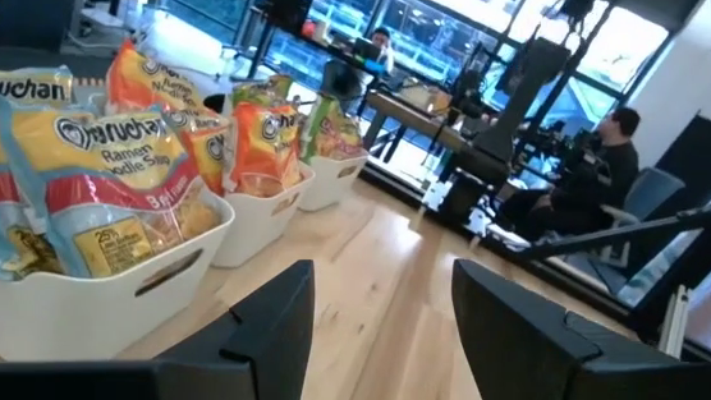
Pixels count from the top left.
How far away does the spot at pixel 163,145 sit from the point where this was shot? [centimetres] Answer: Close to 28.8 centimetres.
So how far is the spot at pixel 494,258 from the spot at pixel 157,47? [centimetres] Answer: Best guess: 336.1 centimetres.
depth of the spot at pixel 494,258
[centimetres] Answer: 71.6 centimetres or so.
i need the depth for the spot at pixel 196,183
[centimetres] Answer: Estimated at 29.9 centimetres.
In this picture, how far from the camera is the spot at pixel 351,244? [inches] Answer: It's about 20.5 inches away.
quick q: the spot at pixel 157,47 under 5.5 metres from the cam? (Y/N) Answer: Y
